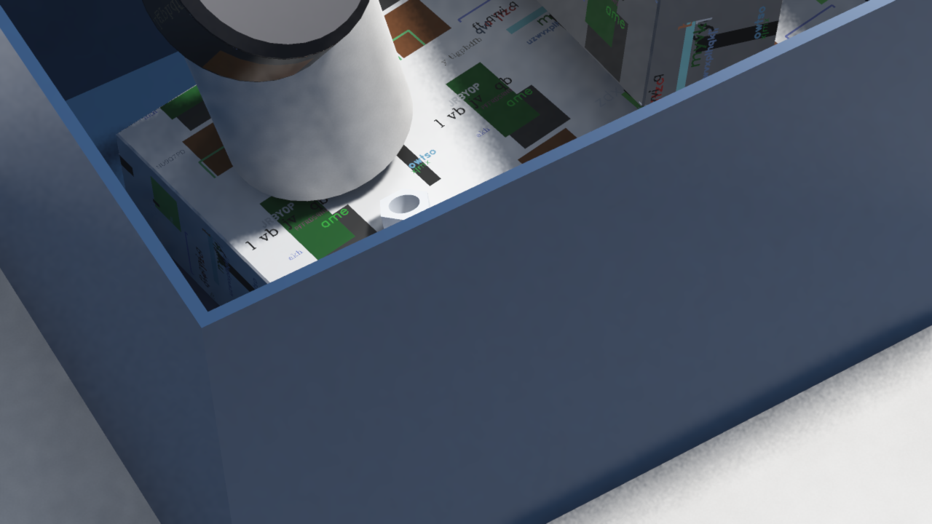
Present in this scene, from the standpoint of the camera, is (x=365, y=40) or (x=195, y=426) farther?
(x=365, y=40)

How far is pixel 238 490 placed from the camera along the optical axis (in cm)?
102.7

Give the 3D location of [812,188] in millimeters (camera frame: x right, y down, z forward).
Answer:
(128, -27, 1089)

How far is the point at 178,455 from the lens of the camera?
107.3cm

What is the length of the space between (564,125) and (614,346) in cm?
14.7

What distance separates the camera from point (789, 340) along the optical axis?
1161 millimetres

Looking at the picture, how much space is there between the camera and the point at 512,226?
1002 mm

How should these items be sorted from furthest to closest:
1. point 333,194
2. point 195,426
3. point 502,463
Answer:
point 333,194 > point 502,463 > point 195,426

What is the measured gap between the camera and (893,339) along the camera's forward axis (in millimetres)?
1207

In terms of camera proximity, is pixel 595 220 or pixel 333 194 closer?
pixel 595 220

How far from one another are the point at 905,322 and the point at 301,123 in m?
0.26

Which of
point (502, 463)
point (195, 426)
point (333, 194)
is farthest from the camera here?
point (333, 194)

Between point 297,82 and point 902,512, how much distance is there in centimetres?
29.1

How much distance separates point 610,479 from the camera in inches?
45.81

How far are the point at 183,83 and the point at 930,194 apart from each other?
13.72 inches

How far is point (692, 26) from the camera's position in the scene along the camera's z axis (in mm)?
1144

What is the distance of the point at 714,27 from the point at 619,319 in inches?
5.41

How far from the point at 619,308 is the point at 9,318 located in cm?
28.9

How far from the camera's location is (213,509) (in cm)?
105.8

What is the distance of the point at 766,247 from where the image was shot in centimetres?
110.1

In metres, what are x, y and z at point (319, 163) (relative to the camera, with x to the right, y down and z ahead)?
(-0.058, -0.039, 1.163)

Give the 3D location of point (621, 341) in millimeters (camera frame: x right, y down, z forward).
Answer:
(57, 29, 1094)
